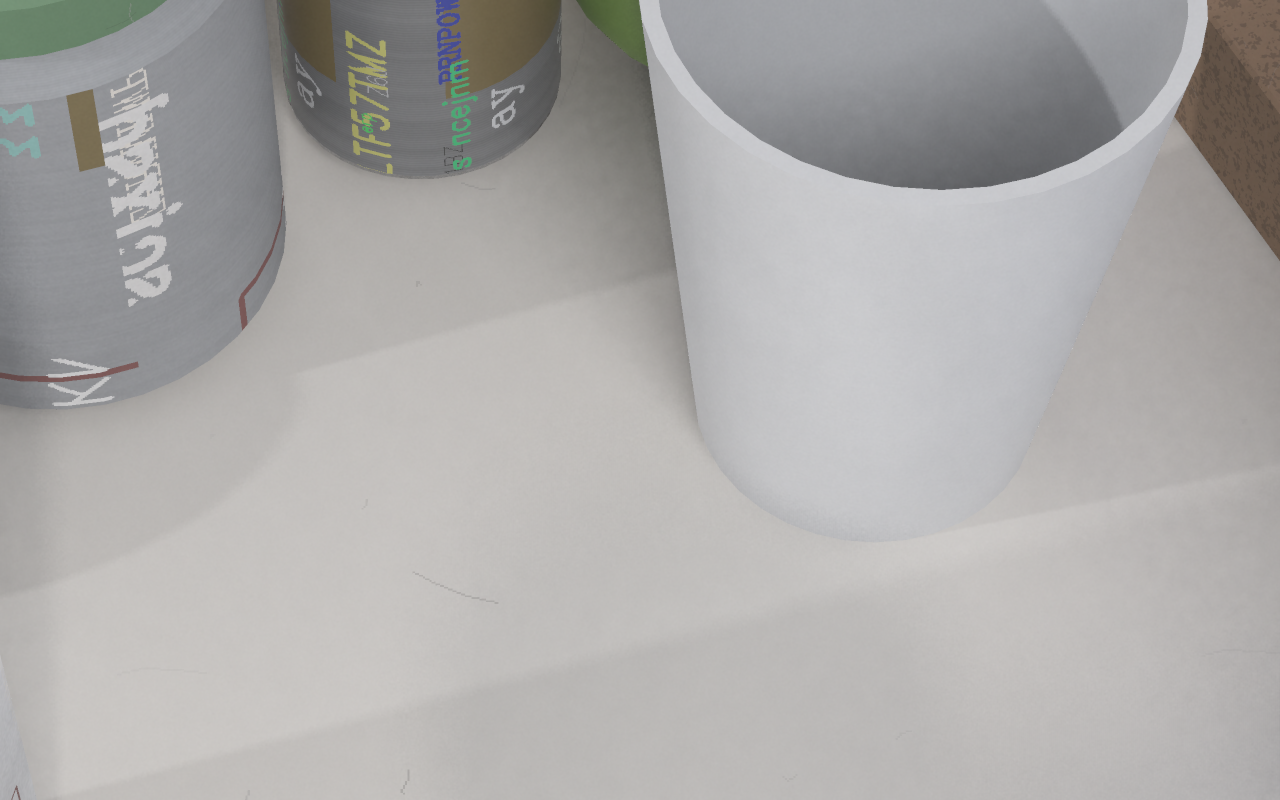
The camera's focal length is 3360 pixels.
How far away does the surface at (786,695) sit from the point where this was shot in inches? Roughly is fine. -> roughly 23 inches
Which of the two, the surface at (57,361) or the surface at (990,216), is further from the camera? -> the surface at (57,361)
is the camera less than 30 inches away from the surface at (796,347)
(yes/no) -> yes
